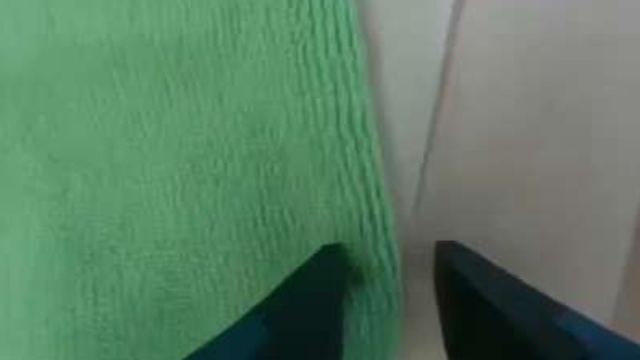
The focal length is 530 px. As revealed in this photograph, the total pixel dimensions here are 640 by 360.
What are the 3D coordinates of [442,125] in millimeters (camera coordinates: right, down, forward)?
(25, -11, 107)

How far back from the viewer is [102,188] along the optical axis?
117 mm

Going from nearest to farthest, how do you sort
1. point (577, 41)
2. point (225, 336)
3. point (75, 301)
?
point (225, 336) → point (577, 41) → point (75, 301)

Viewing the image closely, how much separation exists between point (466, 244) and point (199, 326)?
61 mm

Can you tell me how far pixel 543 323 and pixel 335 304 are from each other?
0.031 m

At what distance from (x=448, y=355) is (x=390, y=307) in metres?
0.018

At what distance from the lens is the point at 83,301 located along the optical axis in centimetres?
12.1

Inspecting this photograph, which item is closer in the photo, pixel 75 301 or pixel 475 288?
pixel 475 288

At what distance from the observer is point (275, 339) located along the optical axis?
0.066m

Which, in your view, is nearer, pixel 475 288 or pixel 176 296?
pixel 475 288

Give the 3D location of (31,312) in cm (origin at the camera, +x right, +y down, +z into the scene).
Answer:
(-6.7, 3.1, 12.3)

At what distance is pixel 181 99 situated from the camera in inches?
4.38

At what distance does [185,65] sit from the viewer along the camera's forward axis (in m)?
0.110

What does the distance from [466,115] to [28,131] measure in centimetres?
9.6

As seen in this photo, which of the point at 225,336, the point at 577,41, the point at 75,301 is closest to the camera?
the point at 225,336

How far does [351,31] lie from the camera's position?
10.5cm

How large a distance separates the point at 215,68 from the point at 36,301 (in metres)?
0.069

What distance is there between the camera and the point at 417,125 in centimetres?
10.8

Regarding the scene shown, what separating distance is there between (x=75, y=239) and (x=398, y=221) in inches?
2.85

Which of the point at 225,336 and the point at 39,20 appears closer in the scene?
the point at 225,336

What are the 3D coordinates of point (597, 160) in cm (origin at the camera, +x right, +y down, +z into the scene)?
(5.5, -0.4, 10.1)

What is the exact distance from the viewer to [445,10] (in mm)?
105

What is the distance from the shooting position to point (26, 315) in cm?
12.4
